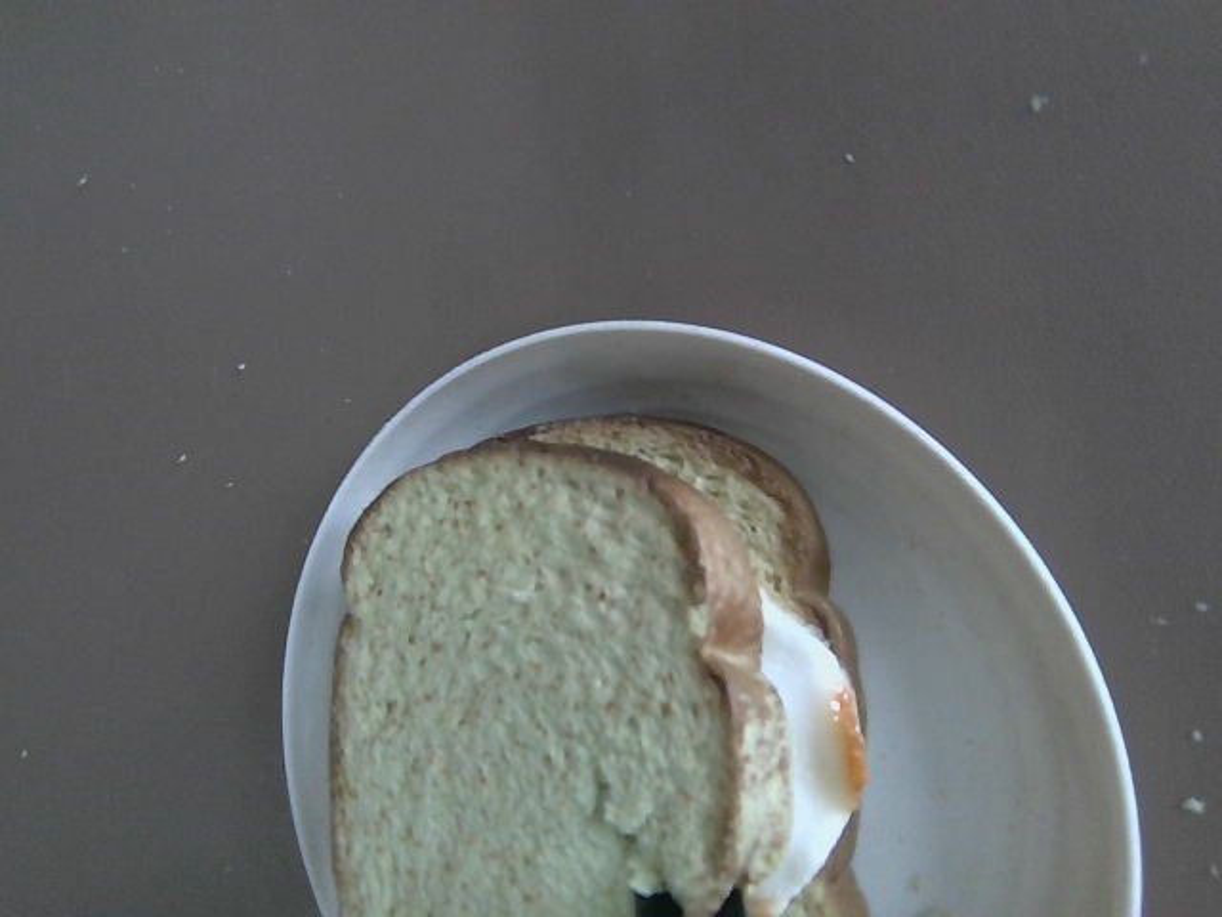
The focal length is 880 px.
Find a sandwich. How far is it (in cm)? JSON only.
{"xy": [596, 698], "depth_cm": 14.5}
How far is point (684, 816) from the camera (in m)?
0.137
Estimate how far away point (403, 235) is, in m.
0.250
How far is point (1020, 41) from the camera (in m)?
0.177
